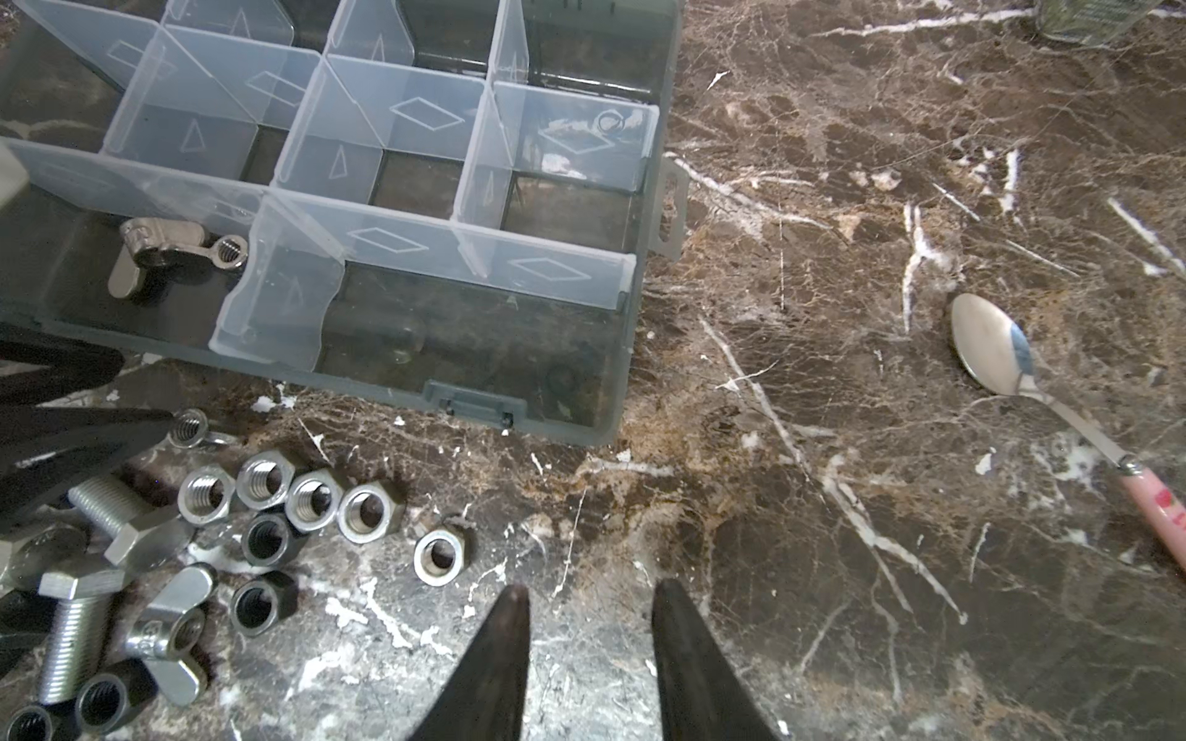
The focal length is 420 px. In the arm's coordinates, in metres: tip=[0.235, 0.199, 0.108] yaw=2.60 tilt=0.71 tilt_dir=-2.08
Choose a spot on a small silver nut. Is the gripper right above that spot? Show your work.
Small silver nut: at (372, 507)
Where the gripper would land: (594, 540)
Gap right in the image: about -0.103 m
Gap up in the image: about 0.014 m
Image right, in the arm's axes = (cos(yaw), sin(yaw)) = (cos(2.60), sin(2.60)) = (-0.857, 0.516)
Image up, in the arm's axes = (-sin(yaw), cos(yaw)) = (-0.516, -0.857)
Move = gap right * image right + gap up * image up = -0.103 * (-0.857, 0.516) + 0.014 * (-0.516, -0.857) = (0.081, -0.065) m
New position = tip + move = (0.235, 0.199) + (0.081, -0.065) = (0.316, 0.134) m
Distance to move = sqrt(0.081^2 + (-0.065)^2) = 0.104 m
Lined up (within 0.02 m)? 0.104 >= 0.02, so no
